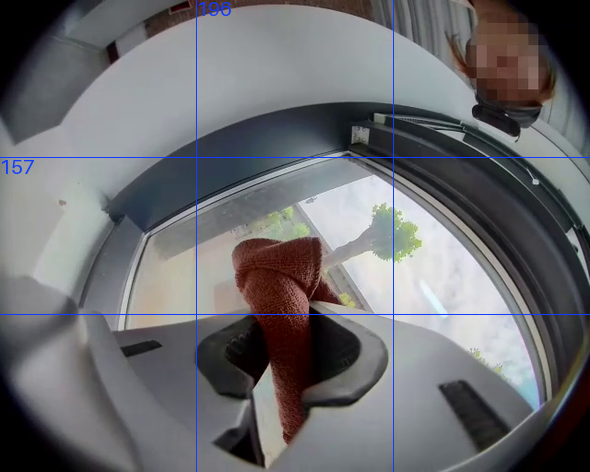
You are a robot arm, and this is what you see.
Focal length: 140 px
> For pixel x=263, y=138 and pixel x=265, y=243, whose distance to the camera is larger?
pixel x=263, y=138
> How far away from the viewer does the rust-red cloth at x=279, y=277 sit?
0.086 m
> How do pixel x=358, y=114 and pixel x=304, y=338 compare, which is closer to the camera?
pixel x=304, y=338
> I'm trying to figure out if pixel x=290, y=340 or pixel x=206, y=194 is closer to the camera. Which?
pixel x=290, y=340
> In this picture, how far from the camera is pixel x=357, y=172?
0.293 m
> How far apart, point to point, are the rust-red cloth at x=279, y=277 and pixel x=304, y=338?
0.042 m
